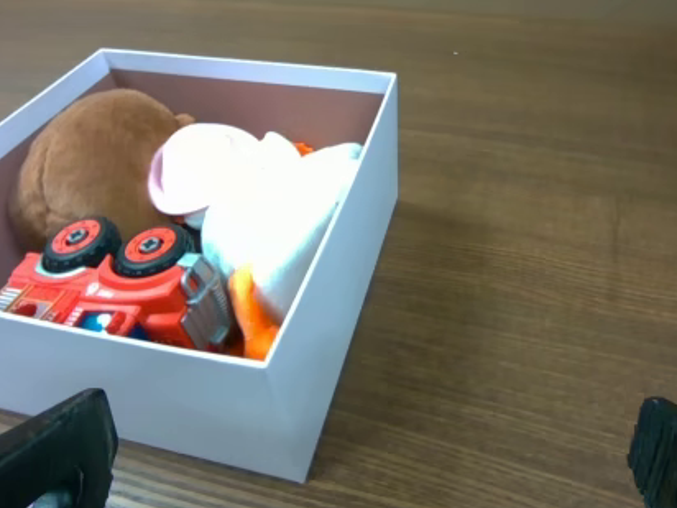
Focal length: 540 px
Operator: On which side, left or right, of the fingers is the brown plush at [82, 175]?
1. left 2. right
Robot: 1.
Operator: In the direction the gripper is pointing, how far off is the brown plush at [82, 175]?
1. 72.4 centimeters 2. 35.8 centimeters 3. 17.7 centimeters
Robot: 3.
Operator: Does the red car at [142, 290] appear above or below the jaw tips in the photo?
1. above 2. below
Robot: 1.
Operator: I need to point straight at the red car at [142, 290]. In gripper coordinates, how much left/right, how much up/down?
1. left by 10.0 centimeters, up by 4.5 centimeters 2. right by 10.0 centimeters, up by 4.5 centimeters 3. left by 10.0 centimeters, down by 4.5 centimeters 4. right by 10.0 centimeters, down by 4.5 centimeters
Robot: 3.
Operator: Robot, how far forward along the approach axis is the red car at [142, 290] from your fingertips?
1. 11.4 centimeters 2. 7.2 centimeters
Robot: 1.
